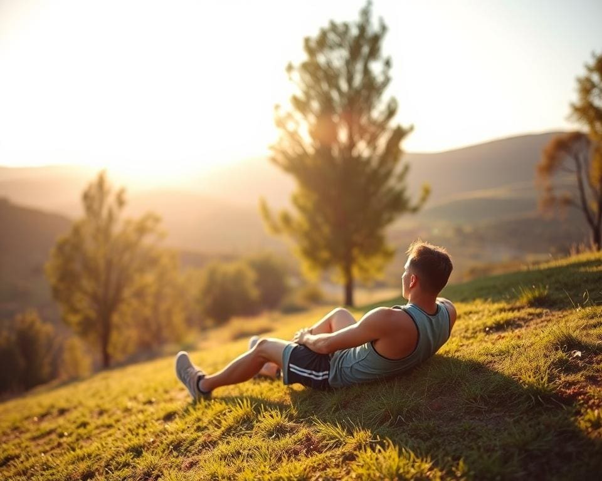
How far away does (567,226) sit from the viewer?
54719 mm

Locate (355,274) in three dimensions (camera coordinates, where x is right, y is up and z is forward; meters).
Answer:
(2.54, -1.57, 17.02)

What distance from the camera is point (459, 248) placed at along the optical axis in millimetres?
64438

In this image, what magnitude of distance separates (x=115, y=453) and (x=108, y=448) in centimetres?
28

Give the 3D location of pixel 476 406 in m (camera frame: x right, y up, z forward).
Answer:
(1.35, -1.28, 2.79)

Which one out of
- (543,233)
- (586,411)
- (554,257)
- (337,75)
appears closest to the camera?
(586,411)

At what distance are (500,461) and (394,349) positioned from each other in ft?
3.65

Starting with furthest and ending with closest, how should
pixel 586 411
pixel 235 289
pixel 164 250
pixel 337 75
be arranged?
pixel 235 289, pixel 164 250, pixel 337 75, pixel 586 411

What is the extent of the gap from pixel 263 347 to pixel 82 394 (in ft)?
20.7

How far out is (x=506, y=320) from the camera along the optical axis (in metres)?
4.16

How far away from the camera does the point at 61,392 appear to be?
396 inches

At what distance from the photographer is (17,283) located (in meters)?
61.8

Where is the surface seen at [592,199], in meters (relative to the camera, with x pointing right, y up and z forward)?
(13.77, 1.94, 17.17)

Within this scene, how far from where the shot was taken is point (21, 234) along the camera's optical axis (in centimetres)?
7981

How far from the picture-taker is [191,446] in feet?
11.4

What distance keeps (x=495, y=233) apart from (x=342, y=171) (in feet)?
209

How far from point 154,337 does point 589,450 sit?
34814 millimetres

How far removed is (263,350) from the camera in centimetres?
411

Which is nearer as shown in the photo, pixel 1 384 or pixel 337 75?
pixel 337 75

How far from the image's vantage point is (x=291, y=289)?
1913 inches

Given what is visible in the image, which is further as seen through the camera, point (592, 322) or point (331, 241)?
point (331, 241)

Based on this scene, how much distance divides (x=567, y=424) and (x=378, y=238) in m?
13.8
